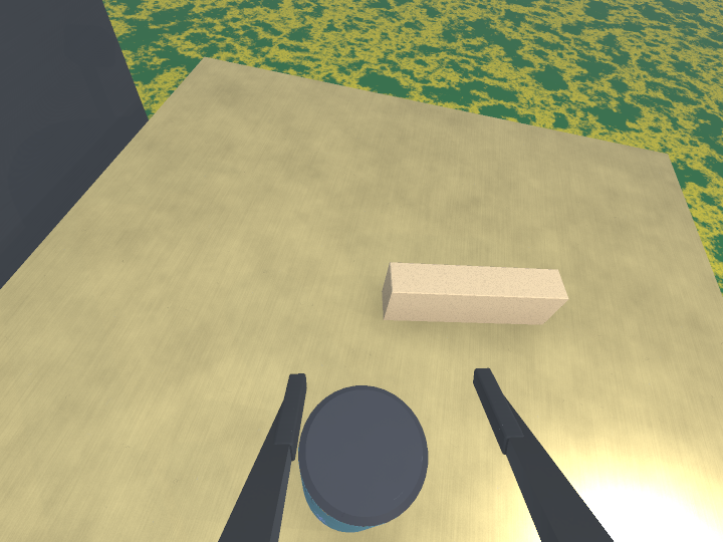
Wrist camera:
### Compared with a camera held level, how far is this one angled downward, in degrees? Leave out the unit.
55

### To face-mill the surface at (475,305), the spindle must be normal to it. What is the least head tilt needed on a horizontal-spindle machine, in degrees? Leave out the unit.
0

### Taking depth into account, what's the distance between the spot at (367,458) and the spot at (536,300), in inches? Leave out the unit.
9

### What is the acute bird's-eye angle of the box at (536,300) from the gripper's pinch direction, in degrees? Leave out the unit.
0

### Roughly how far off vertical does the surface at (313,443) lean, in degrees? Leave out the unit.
90

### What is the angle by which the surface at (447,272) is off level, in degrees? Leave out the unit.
0

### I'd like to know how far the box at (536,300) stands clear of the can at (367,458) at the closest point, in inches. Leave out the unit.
4

